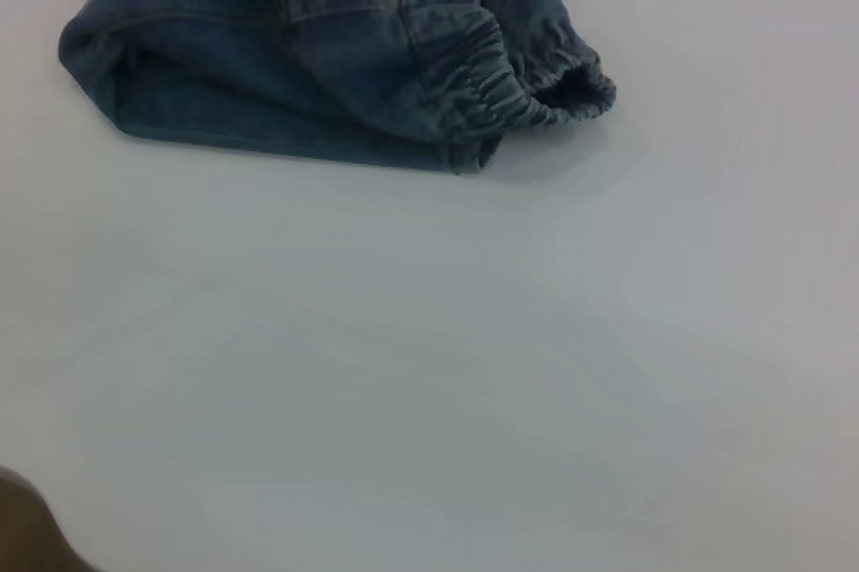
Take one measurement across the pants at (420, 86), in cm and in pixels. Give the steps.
True size ≈ 28.9 cm
Endpoints: (79, 86), (613, 86)
Size in pixels = 613 − 79 = 534 px
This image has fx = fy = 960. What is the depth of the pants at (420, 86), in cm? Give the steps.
Depth = focal length × true size ÷ size in pixels = 960 × 28.9 ÷ 534 = 52.0 cm
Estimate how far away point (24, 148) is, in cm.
53.4
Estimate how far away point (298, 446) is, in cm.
43.9
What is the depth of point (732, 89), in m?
0.53
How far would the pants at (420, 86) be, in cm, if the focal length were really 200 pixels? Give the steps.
Depth = focal length × true size ÷ size in pixels = 200 × 28.9 ÷ 534 = 10.8 cm
